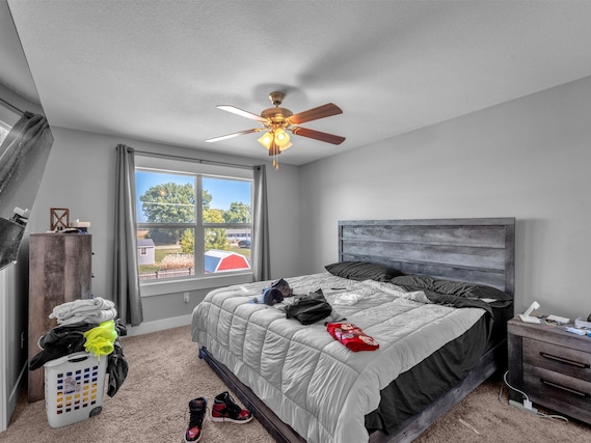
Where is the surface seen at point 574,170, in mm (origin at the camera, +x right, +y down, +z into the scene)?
(2215, -403, 2300)

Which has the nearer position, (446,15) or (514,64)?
(446,15)

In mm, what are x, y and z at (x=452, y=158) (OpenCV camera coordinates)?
(1673, -676, 3083)

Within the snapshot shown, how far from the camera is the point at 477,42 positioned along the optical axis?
5.85 ft

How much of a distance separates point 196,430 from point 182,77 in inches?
95.8

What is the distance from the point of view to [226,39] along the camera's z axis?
173 cm

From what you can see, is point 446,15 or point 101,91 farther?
point 101,91

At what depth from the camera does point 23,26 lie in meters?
1.58

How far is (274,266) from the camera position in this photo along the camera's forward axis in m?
4.81

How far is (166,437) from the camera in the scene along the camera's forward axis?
1.81 meters

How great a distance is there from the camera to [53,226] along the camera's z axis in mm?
2710

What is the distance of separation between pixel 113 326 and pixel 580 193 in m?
3.73

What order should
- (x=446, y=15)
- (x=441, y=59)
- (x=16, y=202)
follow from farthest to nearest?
(x=441, y=59), (x=446, y=15), (x=16, y=202)

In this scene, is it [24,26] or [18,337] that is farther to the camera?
[18,337]

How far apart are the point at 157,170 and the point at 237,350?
106 inches

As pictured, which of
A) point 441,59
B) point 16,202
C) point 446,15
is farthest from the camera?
point 441,59

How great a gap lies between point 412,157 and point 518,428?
8.65ft

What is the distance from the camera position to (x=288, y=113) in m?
2.25

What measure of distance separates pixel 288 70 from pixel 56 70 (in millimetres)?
1644

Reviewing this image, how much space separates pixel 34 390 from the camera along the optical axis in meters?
2.20

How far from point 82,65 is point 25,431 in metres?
2.48

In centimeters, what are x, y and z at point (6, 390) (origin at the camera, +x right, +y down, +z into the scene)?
(-195, 114, 192)

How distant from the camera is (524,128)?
101 inches
